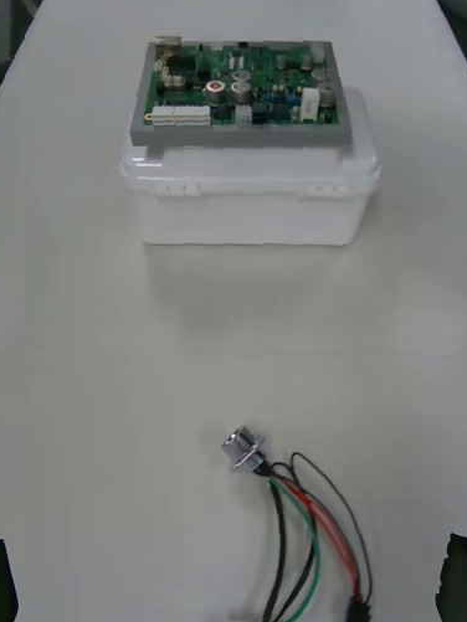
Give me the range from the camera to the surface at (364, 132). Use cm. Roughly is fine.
~50 cm.
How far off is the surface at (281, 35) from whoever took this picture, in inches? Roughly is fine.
~34 in.
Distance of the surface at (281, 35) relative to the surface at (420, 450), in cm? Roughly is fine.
~74 cm.
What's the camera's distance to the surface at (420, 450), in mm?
~417 mm.
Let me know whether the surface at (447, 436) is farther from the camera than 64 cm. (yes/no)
No.
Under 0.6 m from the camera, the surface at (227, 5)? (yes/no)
No.
